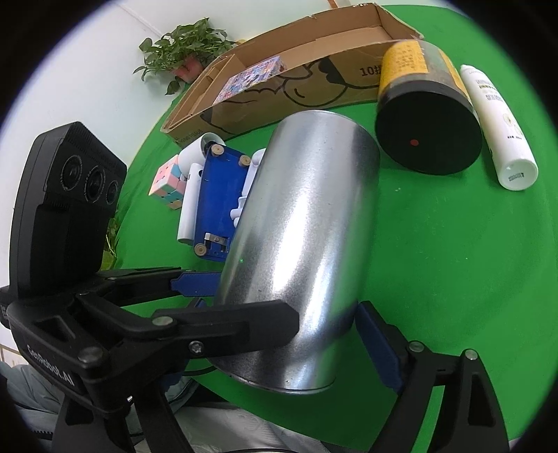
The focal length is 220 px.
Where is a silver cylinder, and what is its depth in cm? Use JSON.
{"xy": [299, 247], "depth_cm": 9.9}
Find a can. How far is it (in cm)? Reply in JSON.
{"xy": [427, 121], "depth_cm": 9.8}
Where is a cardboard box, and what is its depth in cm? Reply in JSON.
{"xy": [338, 71], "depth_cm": 16.2}
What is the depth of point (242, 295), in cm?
9.8
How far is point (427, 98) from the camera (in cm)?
8.3
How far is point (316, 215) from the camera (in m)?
0.103
